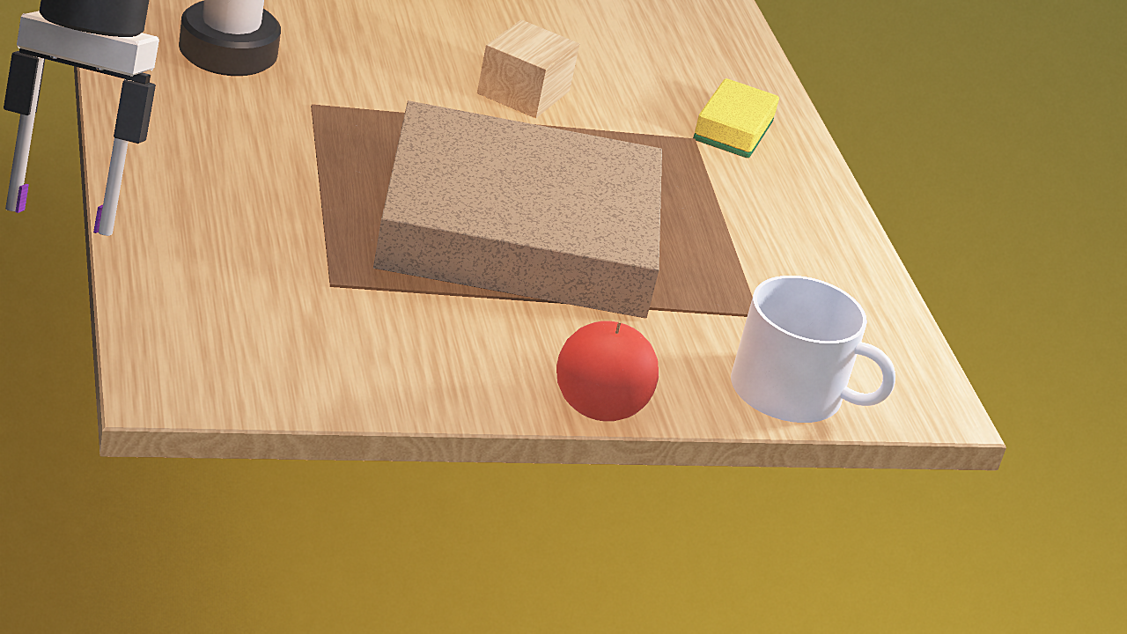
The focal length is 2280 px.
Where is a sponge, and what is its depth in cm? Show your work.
Pixel: (736, 118)
Edges: (704, 107), (767, 128)
Size in pixels = sqrt((767 - 704)^2 + (128 - 107)^2) = 66 px
True size: about 6.2 cm
Distance from the camera = focal length * true size / size in pixels = 2280 * 6.2 / 66 = 214.2 cm
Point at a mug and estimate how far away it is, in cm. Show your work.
Pixel: (799, 364)
Edges: (742, 333), (894, 376)
Size in pixels = sqrt((894 - 742)^2 + (376 - 333)^2) = 158 px
True size: about 12.3 cm
Distance from the camera = focal length * true size / size in pixels = 2280 * 12.3 / 158 = 177.5 cm
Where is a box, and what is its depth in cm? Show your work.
Pixel: (523, 210)
Edges: (389, 184), (658, 233)
Size in pixels = sqrt((658 - 389)^2 + (233 - 184)^2) = 273 px
True size: about 22.5 cm
Distance from the camera = focal length * true size / size in pixels = 2280 * 22.5 / 273 = 187.9 cm
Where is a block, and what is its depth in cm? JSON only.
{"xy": [527, 68], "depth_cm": 208.9}
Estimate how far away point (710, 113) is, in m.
2.12
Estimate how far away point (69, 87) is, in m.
3.19
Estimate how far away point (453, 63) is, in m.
2.17
